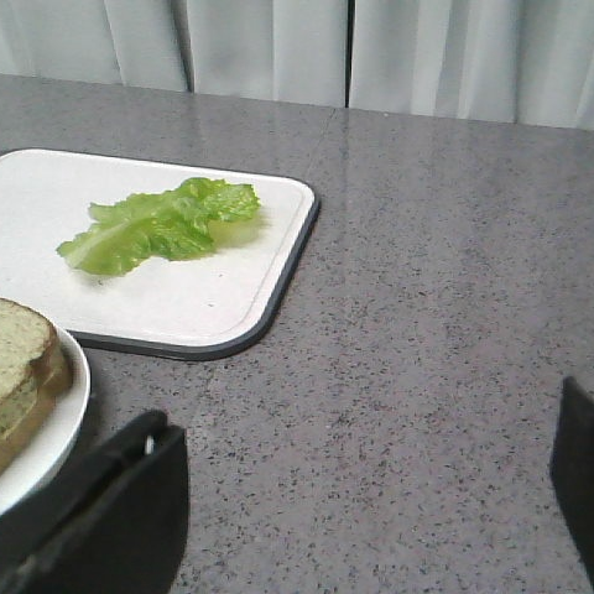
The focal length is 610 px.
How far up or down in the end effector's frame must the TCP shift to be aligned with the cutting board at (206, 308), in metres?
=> It's 0.090 metres down.
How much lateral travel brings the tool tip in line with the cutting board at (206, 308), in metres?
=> That's 0.106 metres left.
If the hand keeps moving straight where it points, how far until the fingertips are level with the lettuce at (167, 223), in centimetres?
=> Something like 35.3 centimetres.
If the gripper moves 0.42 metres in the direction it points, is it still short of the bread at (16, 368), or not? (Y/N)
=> N
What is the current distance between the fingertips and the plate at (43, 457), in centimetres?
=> The plate at (43, 457) is 25.8 centimetres away.
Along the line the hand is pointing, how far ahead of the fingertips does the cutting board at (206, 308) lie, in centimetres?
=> Something like 28.0 centimetres.
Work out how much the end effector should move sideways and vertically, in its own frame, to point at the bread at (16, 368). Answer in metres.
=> It's 0.176 metres left and 0.079 metres down.
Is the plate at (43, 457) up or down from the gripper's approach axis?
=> You'd move down.
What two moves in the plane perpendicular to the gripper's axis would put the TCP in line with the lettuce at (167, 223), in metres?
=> Shift 0.149 metres left and 0.050 metres down.
